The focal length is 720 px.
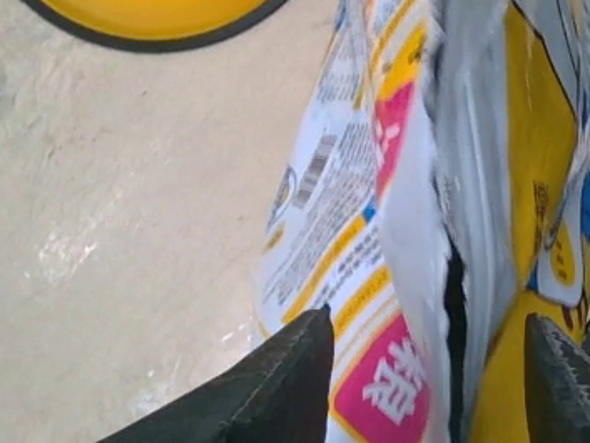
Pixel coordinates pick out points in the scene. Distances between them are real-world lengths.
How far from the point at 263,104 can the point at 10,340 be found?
196 mm

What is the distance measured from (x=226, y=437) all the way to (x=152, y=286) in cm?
35.8

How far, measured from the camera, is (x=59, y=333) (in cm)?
44.9

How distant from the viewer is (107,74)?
0.446m

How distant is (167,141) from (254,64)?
0.066 metres

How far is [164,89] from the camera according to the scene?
1.441ft

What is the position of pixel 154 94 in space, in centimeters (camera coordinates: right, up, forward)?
(-7.7, 7.3, 44.0)

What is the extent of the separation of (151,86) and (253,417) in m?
0.369

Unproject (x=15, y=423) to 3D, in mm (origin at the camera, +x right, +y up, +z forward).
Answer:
(-153, -114, 454)

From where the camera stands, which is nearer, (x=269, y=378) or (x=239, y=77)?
(x=269, y=378)

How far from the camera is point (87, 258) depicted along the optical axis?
447 mm

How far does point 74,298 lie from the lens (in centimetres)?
44.8

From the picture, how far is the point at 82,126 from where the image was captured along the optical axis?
0.449 meters

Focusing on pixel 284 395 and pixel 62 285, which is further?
pixel 62 285

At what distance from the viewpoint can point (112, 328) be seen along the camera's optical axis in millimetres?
443

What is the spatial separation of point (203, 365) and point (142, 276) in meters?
0.061

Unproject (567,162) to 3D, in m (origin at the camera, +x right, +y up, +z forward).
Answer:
(0.067, 0.015, 0.169)

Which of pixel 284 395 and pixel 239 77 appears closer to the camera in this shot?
pixel 284 395

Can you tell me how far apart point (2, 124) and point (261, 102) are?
0.149 meters

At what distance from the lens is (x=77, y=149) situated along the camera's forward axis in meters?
0.449

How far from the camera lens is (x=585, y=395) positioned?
93mm
